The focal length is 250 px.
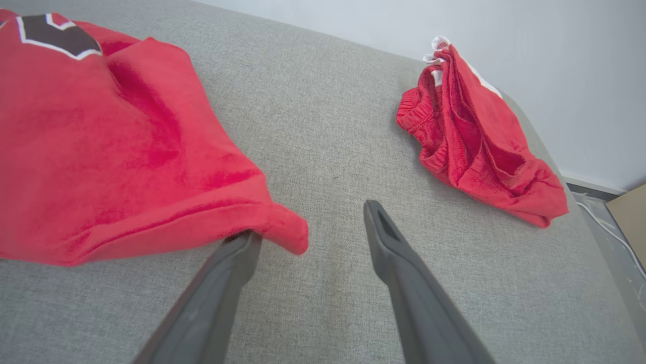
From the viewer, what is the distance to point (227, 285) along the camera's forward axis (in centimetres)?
7.0

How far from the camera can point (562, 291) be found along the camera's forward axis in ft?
0.638

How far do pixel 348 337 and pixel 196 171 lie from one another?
0.424 ft

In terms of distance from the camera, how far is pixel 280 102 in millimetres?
220

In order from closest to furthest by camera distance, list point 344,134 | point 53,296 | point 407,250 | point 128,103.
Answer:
point 407,250 < point 53,296 < point 128,103 < point 344,134

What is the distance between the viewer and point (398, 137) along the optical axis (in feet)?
0.772

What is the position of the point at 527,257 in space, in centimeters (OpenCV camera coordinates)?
(17.4, 4.9, 20.2)

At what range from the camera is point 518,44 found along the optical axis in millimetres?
444

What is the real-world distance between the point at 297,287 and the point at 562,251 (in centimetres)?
24.7

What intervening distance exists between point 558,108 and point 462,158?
57.4 cm

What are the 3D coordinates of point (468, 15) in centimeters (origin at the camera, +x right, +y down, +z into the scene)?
(25.6, -32.5, 41.7)

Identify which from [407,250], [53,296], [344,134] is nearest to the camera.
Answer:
[407,250]

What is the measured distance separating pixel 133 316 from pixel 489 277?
0.773 feet

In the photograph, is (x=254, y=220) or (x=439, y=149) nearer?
(x=254, y=220)

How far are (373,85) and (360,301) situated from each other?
0.756 feet

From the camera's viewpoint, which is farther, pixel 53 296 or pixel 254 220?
pixel 53 296

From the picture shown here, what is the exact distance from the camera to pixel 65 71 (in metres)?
0.116

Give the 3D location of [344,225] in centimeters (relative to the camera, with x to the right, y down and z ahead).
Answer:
(1.6, 1.8, 17.7)

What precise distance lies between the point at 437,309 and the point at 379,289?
0.107m

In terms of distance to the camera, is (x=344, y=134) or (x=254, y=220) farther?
(x=344, y=134)

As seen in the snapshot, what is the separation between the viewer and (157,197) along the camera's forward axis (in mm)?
124

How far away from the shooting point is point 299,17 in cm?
44.0

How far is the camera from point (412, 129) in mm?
216
